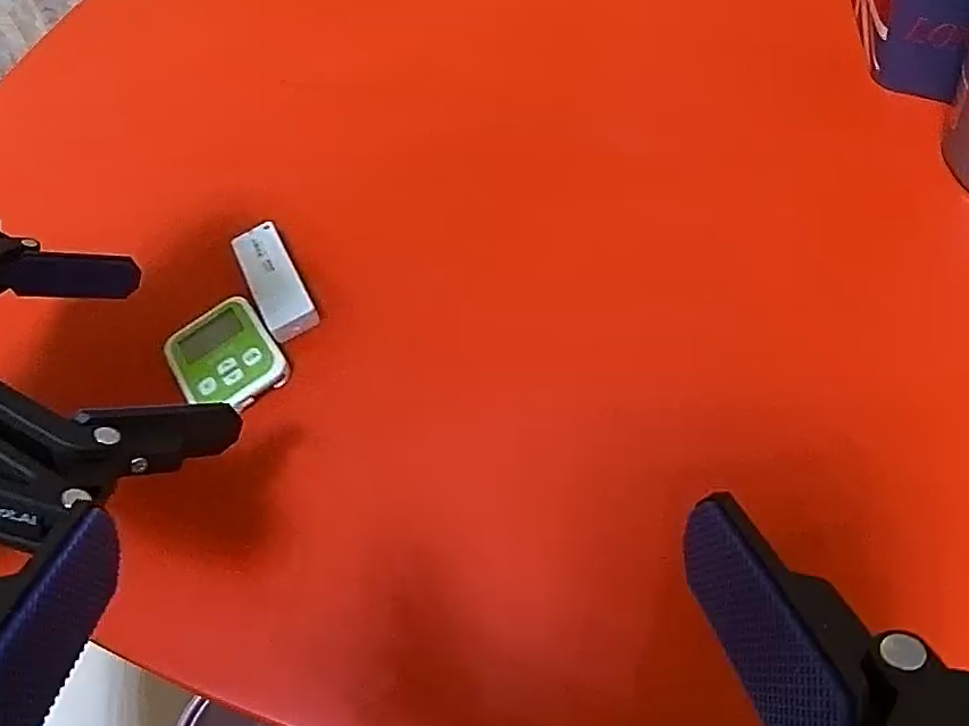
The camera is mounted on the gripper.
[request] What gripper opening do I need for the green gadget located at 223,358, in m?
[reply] 0.040
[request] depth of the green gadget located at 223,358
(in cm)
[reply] 25.7
